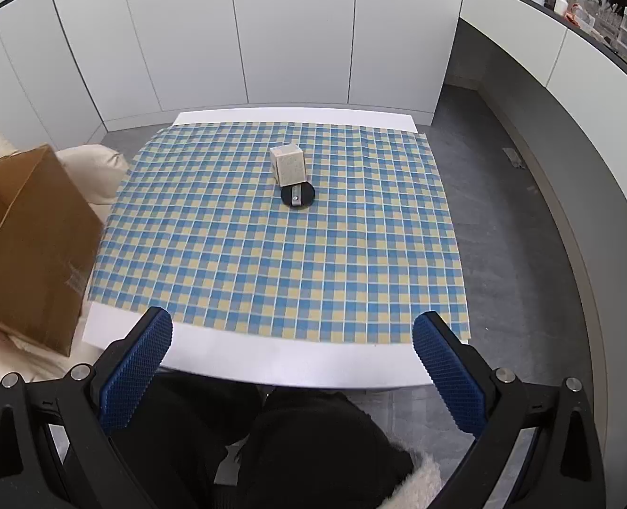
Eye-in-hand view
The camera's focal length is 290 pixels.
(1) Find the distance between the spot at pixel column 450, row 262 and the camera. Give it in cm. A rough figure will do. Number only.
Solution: 41
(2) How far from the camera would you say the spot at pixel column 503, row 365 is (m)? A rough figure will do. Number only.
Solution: 0.75
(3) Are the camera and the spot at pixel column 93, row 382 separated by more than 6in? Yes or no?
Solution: no
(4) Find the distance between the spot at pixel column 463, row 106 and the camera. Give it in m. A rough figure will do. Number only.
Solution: 1.45
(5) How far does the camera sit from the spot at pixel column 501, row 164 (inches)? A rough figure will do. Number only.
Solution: 47
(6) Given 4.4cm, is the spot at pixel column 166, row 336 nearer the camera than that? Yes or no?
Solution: no
